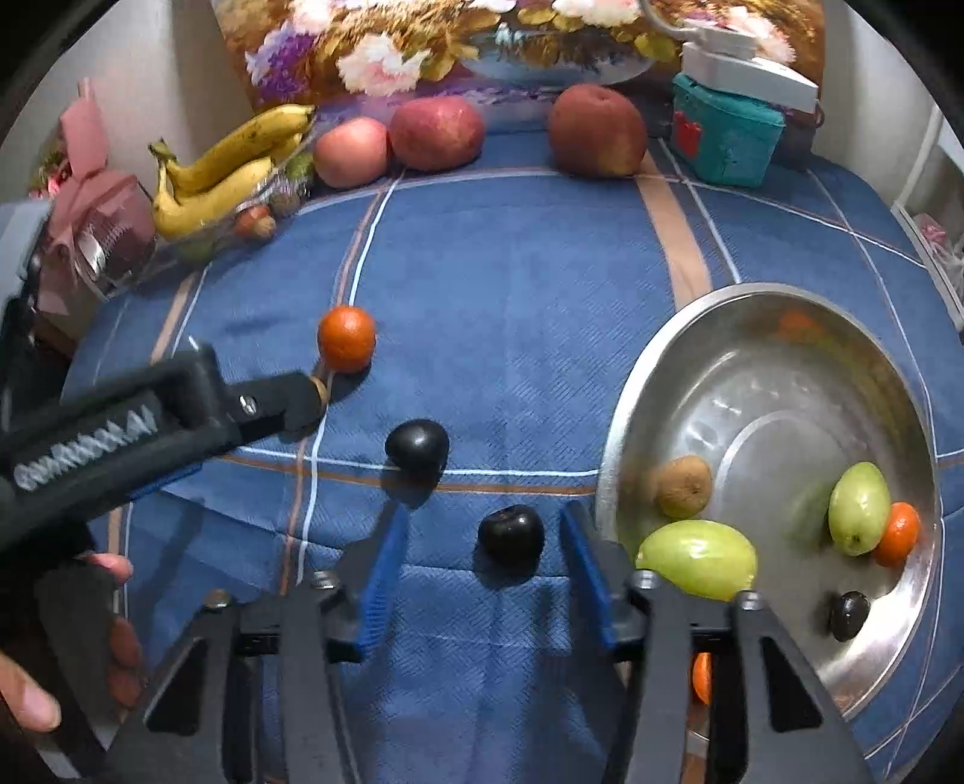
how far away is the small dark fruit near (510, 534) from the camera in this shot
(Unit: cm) Its depth is about 13.5 cm.
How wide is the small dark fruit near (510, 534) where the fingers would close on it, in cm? It measures about 2.6 cm.
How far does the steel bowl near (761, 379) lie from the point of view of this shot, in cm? Estimated at 15.5 cm.
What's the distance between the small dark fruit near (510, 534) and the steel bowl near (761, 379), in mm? It's about 153 mm.
